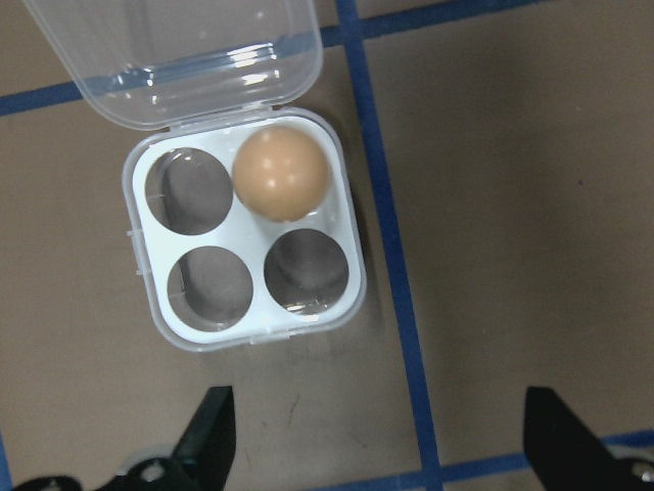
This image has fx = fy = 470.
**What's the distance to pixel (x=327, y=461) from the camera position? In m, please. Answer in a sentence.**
The depth of pixel (x=327, y=461) is 0.243 metres.

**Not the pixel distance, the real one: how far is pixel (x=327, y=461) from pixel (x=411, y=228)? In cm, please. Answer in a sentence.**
A string stretched from pixel (x=327, y=461) to pixel (x=411, y=228) would measure 12.7 centimetres.

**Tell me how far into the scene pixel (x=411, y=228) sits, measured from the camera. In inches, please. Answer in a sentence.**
Pixel (x=411, y=228) lies at roughly 9.2 inches from the camera.

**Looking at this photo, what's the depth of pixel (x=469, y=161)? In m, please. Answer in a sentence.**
Seen from the camera, pixel (x=469, y=161) lies at a depth of 0.233 metres.

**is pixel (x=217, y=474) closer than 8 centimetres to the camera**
No

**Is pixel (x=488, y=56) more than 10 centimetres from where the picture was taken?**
Yes

